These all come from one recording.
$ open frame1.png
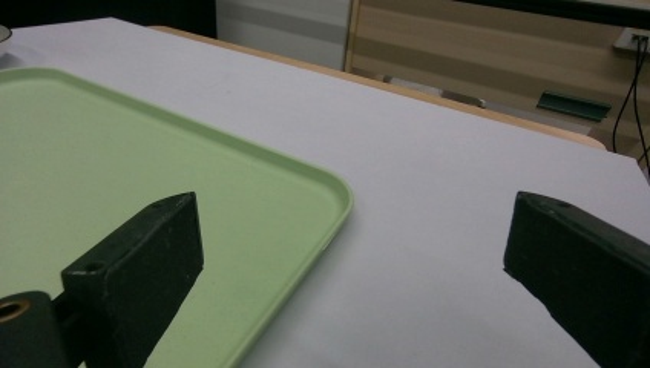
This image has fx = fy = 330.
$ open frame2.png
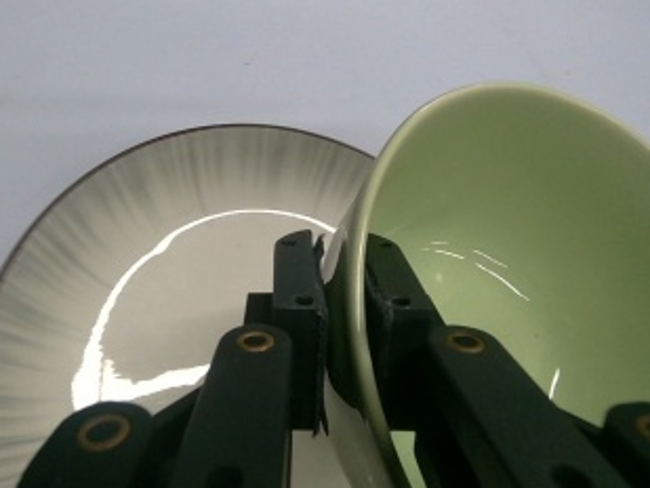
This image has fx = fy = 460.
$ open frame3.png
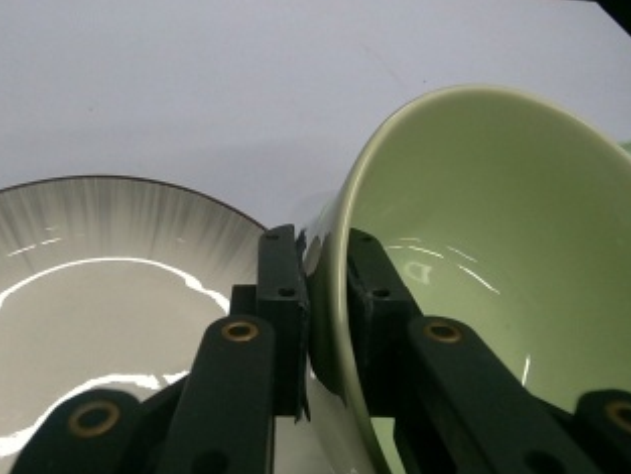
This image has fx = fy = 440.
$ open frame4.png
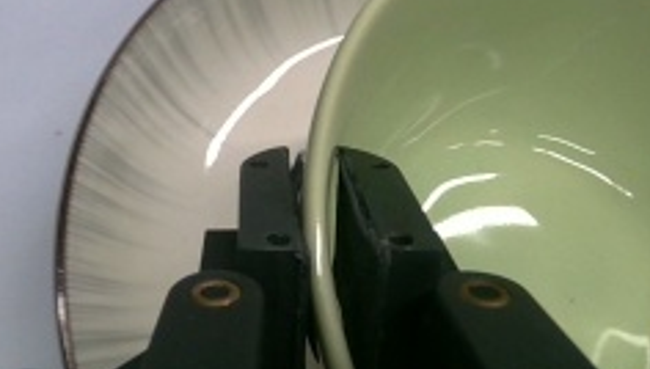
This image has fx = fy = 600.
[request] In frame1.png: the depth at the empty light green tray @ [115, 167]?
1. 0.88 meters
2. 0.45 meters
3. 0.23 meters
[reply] 3
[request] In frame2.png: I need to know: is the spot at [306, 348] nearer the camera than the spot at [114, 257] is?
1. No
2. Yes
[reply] 2
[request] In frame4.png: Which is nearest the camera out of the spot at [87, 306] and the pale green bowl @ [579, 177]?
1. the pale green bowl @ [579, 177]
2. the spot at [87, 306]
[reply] 2
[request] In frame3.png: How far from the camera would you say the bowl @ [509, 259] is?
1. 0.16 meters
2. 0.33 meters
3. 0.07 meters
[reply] 1
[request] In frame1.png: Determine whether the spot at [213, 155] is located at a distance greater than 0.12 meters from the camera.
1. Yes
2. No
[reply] 1
